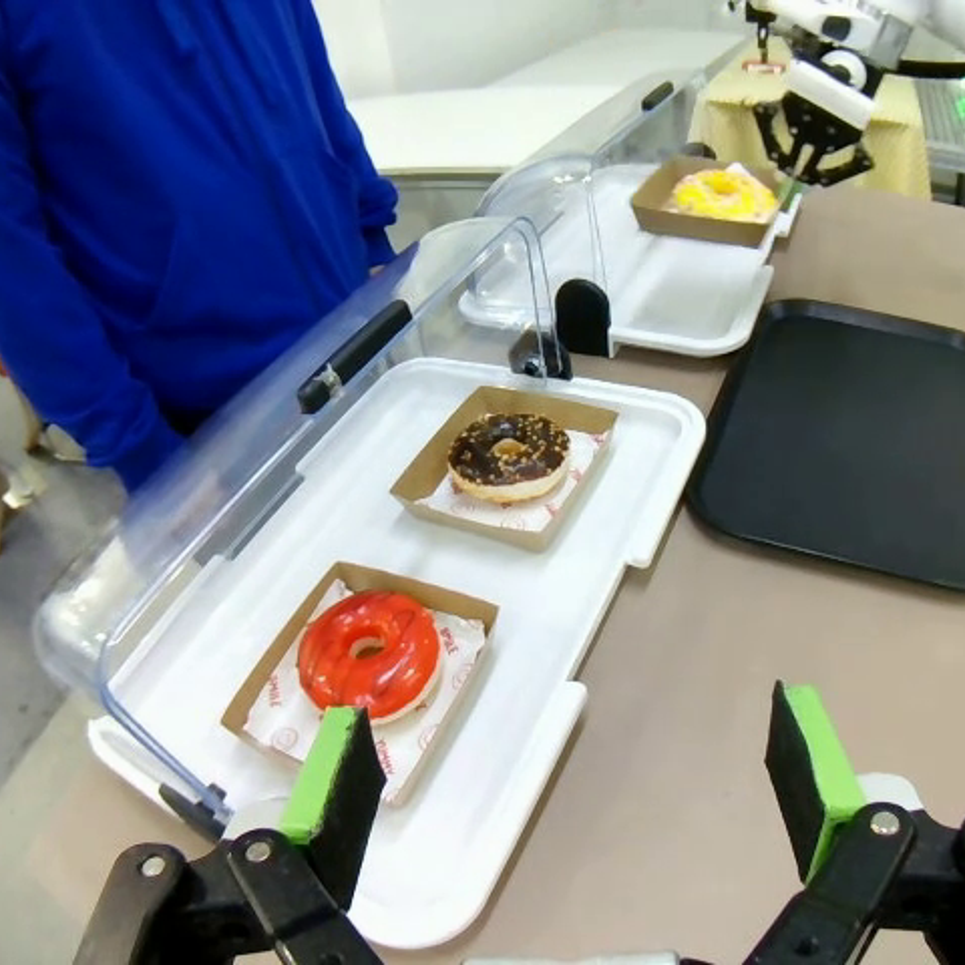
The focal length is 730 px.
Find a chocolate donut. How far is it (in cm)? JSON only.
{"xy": [509, 457], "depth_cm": 55.9}
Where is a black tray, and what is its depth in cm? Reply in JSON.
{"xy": [859, 447], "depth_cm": 55.7}
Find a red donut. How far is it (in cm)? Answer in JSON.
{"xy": [370, 652], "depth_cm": 44.1}
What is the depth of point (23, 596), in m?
1.96
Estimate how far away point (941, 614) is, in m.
0.43
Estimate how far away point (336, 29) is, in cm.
180.0
